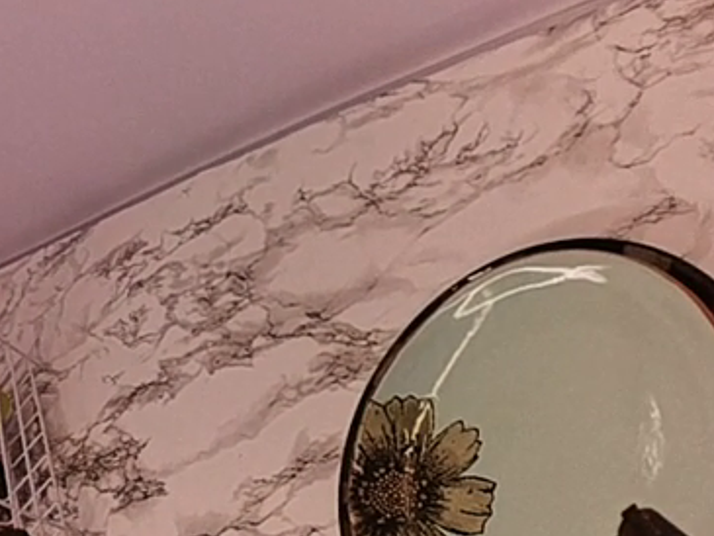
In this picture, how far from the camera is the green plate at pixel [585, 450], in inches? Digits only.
11.5
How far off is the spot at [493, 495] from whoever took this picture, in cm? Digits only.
30.7
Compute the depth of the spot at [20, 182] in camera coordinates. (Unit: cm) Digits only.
75.2
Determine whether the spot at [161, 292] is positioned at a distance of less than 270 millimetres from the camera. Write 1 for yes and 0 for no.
0
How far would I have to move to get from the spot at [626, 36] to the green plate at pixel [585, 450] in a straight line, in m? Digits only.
0.280
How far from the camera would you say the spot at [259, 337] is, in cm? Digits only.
50.0
